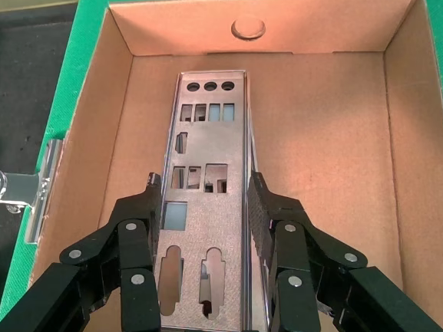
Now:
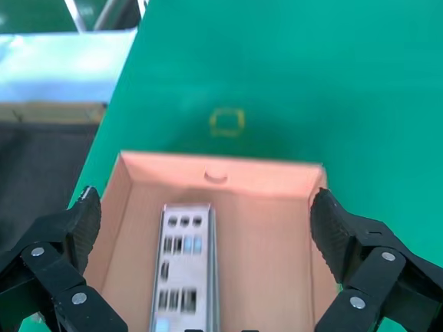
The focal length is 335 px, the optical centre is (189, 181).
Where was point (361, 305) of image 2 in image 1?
on the gripper
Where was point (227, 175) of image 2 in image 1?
[266, 25]
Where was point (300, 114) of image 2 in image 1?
out of view
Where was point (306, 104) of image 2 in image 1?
out of view
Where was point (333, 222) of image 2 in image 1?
on the gripper
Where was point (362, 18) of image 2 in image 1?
out of view
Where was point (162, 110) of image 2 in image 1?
out of view
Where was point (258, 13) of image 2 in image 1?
out of view
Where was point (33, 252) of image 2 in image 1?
on the gripper
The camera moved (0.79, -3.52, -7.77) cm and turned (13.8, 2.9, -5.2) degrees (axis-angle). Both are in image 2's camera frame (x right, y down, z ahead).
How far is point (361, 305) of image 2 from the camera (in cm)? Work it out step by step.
Match in image 1: it moves with the camera, so can't triangulate
Depth by eye ≈ 8.3 cm
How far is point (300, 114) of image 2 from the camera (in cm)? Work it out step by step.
Match in image 1: out of view, so can't triangulate
Depth by eye ≈ 36.1 cm
